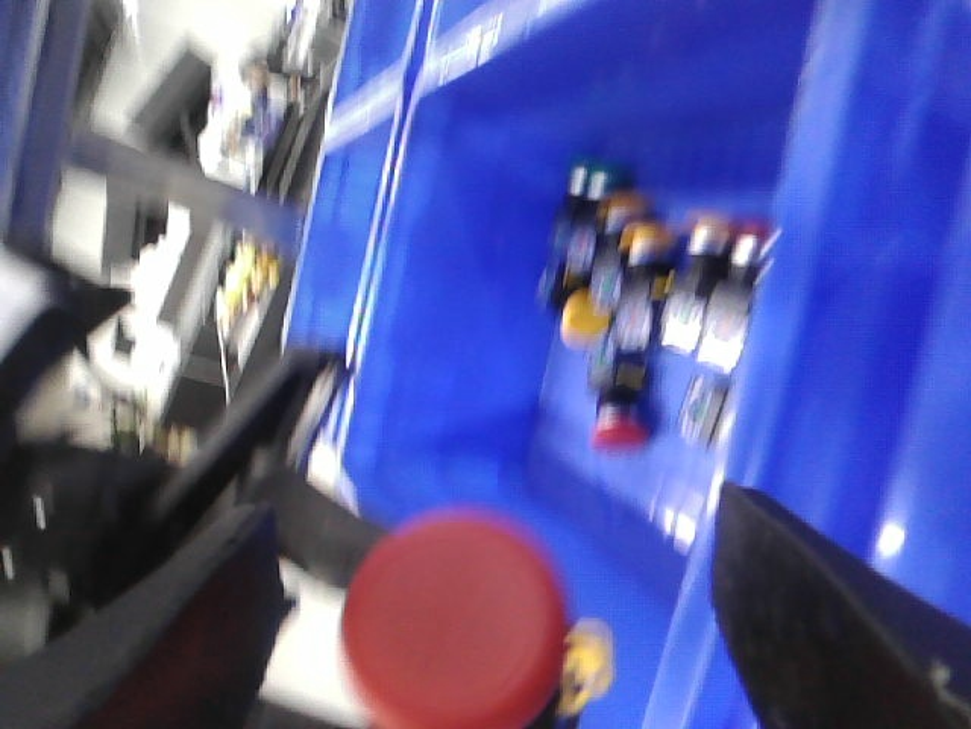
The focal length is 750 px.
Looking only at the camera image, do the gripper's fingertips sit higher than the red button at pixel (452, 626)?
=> Yes.
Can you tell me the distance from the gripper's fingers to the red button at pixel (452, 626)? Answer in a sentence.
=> The gap from the gripper tips to the red button at pixel (452, 626) is around 1.4 centimeters.
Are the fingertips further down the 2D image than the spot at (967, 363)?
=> Yes.
